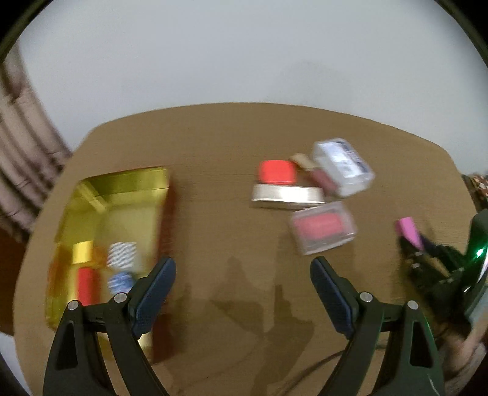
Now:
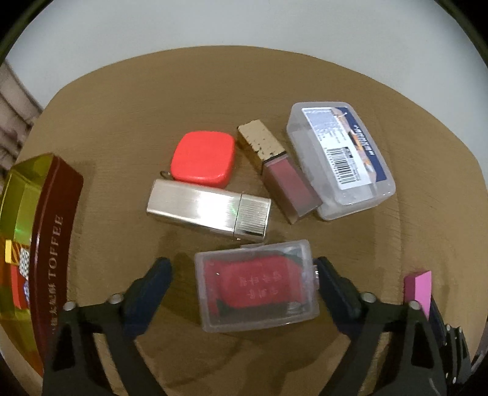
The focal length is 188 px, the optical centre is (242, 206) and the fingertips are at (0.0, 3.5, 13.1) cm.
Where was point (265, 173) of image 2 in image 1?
[311, 176]
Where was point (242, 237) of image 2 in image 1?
[310, 204]
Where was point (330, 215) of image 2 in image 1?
[343, 193]
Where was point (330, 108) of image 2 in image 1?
[333, 143]
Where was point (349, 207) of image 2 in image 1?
[352, 188]
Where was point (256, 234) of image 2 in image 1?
[317, 202]
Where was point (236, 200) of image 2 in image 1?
[303, 189]
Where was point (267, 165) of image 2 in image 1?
[311, 173]
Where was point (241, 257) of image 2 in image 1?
[314, 212]
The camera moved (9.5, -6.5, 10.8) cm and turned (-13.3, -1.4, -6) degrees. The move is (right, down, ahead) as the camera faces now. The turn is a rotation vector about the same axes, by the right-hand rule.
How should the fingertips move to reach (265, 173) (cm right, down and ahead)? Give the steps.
In image 1: (311, 176)
Lens distortion: too large to triangulate
Depth ≈ 14.1 cm
Right of the camera = (x − centre x) × depth / focal length = (265 − 242) × 14.1 / 188 = 1.7 cm
Down from the camera = (y − centre y) × depth / focal length = (173 − 206) × 14.1 / 188 = -2.5 cm
From the fingertips = (right, down, depth) − fingertips = (1.7, -2.5, 14.1) − (0.0, 3.5, 13.1) = (1.7, -6.0, 1.0) cm
Between the fingers? no
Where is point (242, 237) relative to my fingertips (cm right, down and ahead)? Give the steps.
In image 1: (310, 204)
Lens distortion: small
With the camera's turn undone = (310, 204) rotated by (13.3, 1.4, 6) degrees = (319, 167)
Shift in x = 319 − 242 = 77 px
Pixels from centre = 319 − 242 = 77 px
Depth = (focal length × move right − pixels from centre × move ahead) / shift = (188 × 9.5 − 77 × 10.8) / 77 = (1786 − 831.6) / 77 = 954.4 / 77 = 12.4 cm
Right of the camera = (x − centre x) × depth / focal length = (242 − 242) × 12.4 / 188 = 0.0 cm
Down from the camera = (y − centre y) × depth / focal length = (237 − 206) × 12.4 / 188 = 2.0 cm
From the fingertips = (right, down, depth) − fingertips = (0.0, 2.0, 12.4) − (0.0, 3.5, 13.1) = (0.0, -1.5, -0.7) cm
Between the fingers? maybe
